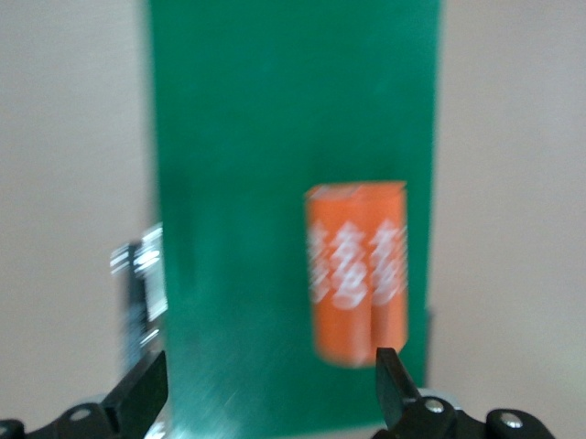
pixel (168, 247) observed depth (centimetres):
18.2
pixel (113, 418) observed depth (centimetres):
10.7
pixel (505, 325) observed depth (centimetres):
30.5
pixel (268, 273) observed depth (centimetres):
19.2
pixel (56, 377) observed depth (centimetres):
24.8
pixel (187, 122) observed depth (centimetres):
17.4
